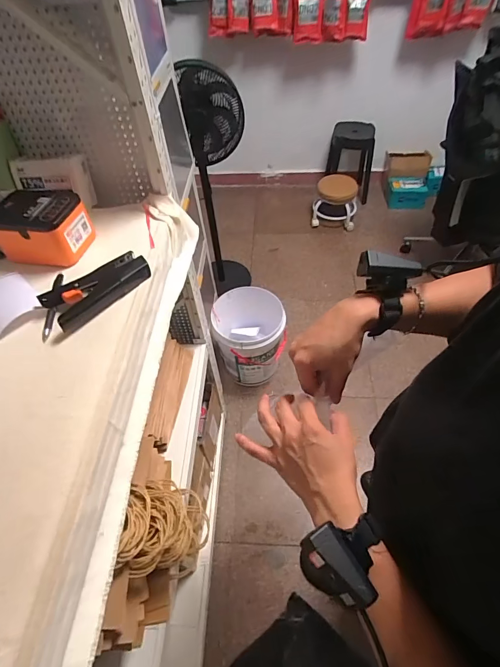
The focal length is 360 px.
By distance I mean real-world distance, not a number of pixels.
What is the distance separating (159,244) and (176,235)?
8.1 centimetres

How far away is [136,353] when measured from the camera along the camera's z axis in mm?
558

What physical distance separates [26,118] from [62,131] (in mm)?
66

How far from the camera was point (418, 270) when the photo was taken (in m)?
0.437

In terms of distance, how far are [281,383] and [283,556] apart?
75.5 centimetres

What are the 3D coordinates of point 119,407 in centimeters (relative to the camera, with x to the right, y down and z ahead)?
(-17.9, 10.2, 49.8)

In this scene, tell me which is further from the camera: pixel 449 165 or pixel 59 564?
pixel 449 165

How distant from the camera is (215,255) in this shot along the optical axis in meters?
2.163

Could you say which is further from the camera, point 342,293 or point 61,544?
point 342,293

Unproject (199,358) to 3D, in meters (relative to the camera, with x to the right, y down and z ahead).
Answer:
(-0.163, 0.081, 1.169)

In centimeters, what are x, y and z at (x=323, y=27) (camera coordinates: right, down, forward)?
(41.1, -171.8, 203.9)

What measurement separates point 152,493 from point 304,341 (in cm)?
46.7

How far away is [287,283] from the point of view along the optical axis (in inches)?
86.19

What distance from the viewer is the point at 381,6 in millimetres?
2027

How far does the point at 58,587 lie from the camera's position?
36.9 centimetres

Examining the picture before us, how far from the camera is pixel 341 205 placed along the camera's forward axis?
8.268 feet

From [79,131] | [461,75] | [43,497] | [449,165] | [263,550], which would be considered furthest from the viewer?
[449,165]

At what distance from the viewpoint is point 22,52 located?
636mm

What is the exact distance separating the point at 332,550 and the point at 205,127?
149.0cm

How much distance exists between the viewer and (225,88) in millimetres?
1321

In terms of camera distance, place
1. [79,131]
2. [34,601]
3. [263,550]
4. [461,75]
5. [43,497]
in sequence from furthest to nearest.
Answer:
[461,75]
[263,550]
[79,131]
[43,497]
[34,601]

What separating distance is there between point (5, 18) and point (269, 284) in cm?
168.7

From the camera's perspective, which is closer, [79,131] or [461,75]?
[79,131]
